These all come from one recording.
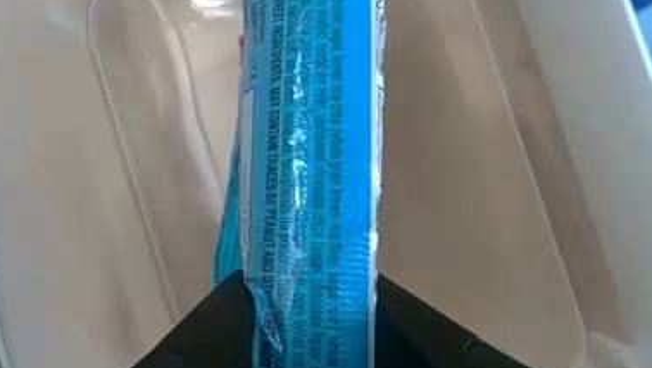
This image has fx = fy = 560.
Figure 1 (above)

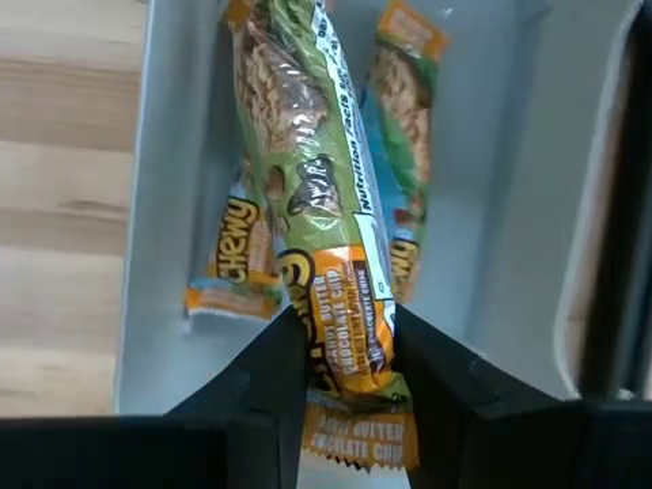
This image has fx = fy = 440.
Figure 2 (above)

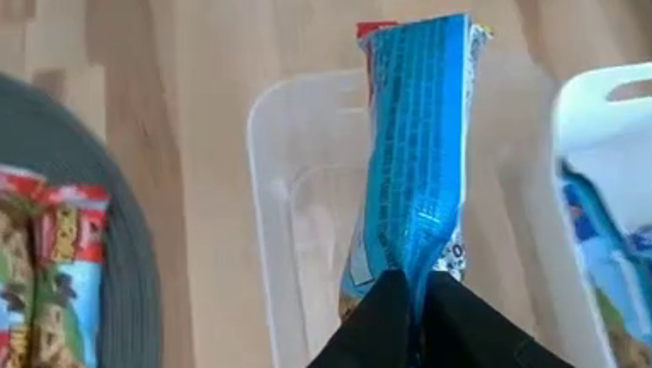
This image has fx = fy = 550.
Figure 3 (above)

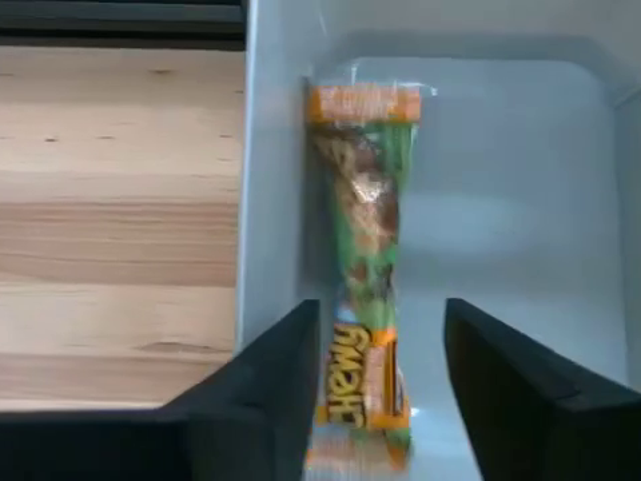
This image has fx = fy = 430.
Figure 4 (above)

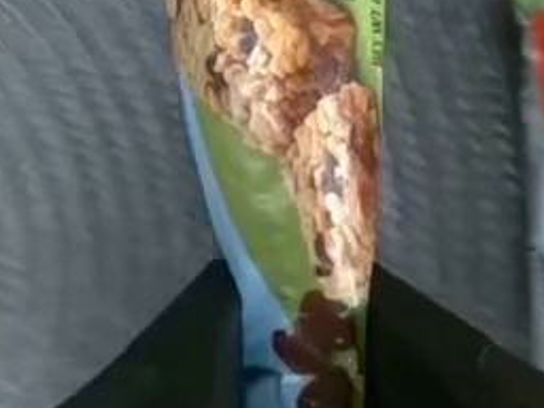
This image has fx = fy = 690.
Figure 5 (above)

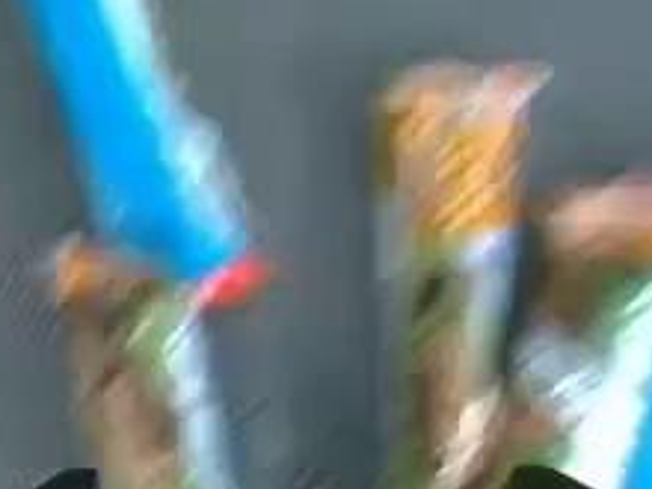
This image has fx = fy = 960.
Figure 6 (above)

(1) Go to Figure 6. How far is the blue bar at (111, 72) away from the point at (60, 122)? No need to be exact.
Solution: 3 centimetres
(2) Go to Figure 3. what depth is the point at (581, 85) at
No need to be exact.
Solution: 25 centimetres
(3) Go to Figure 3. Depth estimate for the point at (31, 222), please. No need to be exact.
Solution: 29 centimetres
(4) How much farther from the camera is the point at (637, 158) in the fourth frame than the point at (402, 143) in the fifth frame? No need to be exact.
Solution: 4 centimetres
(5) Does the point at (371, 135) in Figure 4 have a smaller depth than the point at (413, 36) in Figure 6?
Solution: yes
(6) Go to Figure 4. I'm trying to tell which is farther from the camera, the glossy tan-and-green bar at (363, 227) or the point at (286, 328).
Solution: the glossy tan-and-green bar at (363, 227)
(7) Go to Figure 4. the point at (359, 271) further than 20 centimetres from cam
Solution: no
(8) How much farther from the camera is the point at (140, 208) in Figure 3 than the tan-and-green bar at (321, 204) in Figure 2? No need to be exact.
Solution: 22 centimetres
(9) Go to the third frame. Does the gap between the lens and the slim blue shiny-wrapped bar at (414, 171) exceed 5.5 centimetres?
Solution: yes
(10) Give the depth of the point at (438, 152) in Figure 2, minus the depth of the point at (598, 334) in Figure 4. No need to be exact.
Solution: 4 centimetres
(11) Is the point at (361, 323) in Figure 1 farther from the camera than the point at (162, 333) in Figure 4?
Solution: no
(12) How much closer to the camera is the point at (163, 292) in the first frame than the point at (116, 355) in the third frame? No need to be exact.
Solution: 11 centimetres
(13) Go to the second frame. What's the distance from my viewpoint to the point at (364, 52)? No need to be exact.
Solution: 18 centimetres
